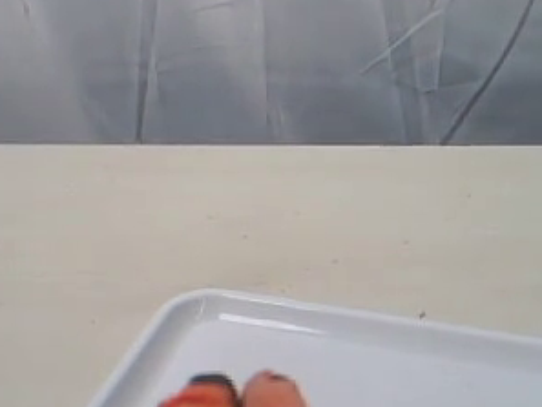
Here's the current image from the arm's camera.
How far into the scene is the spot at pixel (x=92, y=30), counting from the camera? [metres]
About 0.814m.
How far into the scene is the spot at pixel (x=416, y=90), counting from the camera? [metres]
About 0.817m.
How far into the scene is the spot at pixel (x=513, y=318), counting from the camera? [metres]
About 0.507m.
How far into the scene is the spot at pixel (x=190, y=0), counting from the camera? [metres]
About 0.795m.
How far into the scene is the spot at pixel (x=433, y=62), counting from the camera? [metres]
About 0.803m.
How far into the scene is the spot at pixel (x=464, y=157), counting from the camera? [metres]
About 0.695m.
